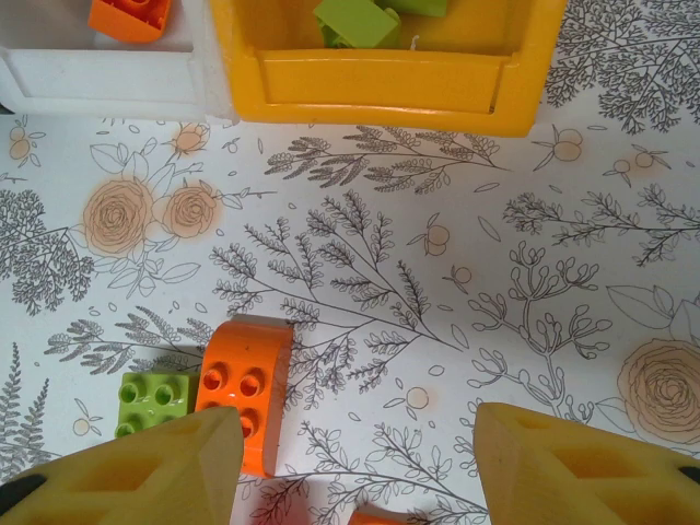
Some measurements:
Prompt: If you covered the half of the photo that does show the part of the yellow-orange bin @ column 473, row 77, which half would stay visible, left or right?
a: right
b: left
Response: b

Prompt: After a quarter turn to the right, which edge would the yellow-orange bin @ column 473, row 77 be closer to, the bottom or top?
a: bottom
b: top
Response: a

